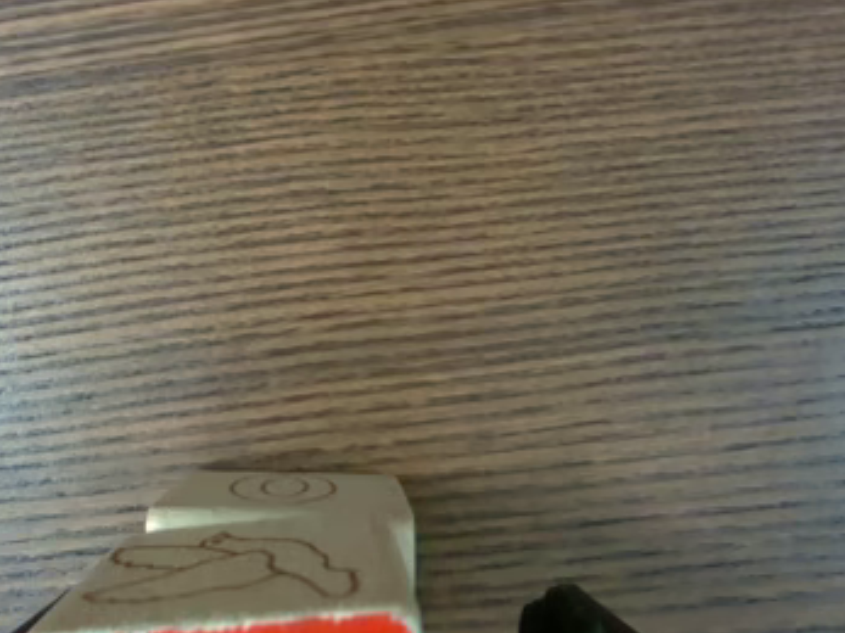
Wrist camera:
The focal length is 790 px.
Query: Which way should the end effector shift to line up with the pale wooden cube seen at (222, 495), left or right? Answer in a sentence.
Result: Compared with the jaws, the pale wooden cube seen at (222, 495) is off to the left.
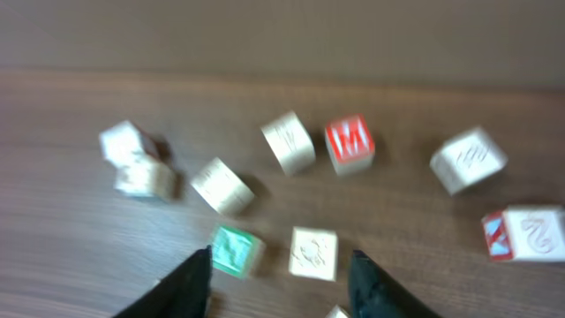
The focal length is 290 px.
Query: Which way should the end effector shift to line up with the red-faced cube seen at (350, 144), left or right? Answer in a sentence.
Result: Compared with the jaws, the red-faced cube seen at (350, 144) is off to the right.
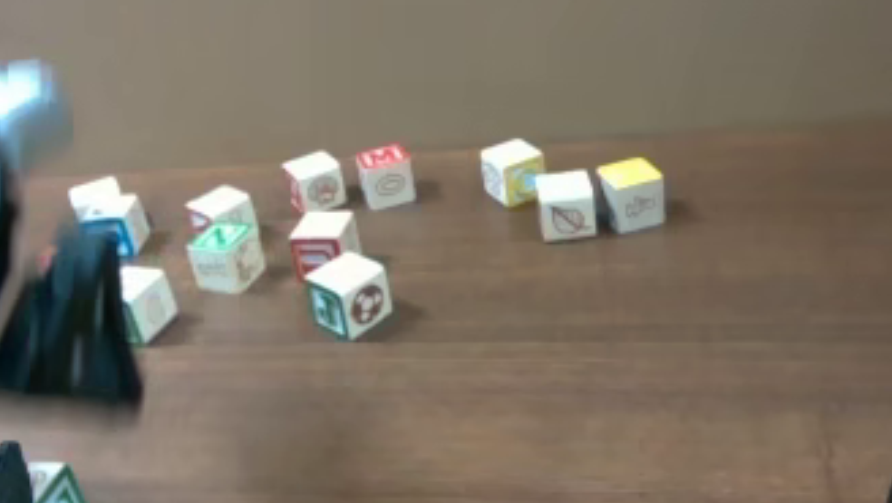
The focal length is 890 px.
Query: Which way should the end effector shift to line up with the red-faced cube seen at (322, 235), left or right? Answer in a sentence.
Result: Compared with the jaws, the red-faced cube seen at (322, 235) is off to the left.
